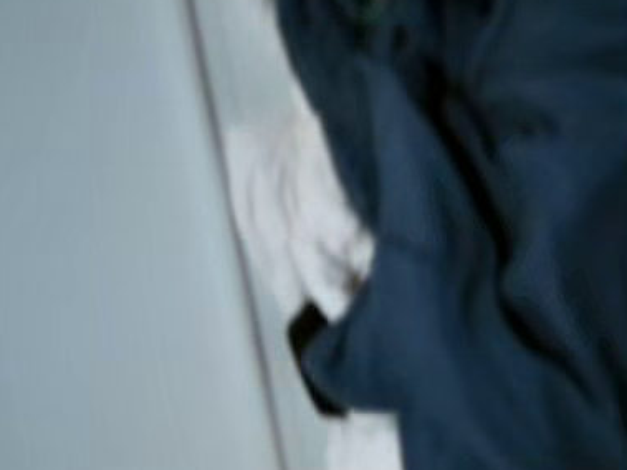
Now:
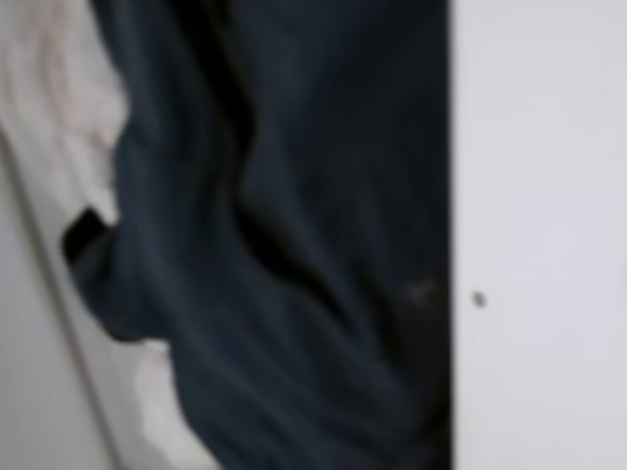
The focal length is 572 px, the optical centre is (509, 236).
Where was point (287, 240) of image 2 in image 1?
[541, 326]
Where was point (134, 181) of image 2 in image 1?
[399, 280]
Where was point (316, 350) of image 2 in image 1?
[557, 419]
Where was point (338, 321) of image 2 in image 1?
[581, 394]
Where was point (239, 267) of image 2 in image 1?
[492, 348]
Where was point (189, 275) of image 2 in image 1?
[445, 356]
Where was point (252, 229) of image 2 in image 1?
[506, 317]
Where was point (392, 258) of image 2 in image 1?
out of view
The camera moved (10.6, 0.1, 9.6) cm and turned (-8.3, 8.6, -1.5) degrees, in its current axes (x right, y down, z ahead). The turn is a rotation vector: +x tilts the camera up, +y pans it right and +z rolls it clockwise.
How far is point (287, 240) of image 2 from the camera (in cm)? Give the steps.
Match in image 1: (541, 326)
Lens distortion: small
With the camera's turn undone = (541, 326) rotated by (8.3, -8.6, 1.5) degrees = (454, 242)
Parallax in x = 454 − 287 = 167 px
Pixels from centre = 454 − 509 = -55 px
Depth = (focal length × move right − pixels from centre × move ahead) / parallax = (572 × 10.6 − (-55) × 9.6) / 167 = (6063.2 − (-528)) / 167 = 6591.2 / 167 = 39.5 cm
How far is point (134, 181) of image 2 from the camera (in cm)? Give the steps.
Match in image 1: (399, 280)
Lens distortion: small
With the camera's turn undone = (399, 280) rotated by (8.3, -8.6, 1.5) degrees = (306, 193)
Parallax in x = 306 − 134 = 172 px
Pixels from centre = 306 − 509 = -203 px
Depth = (focal length × move right − pixels from centre × move ahead) / parallax = (572 × 10.6 − (-203) × 9.6) / 172 = (6063.2 − (-1948.8)) / 172 = 8012 / 172 = 46.6 cm
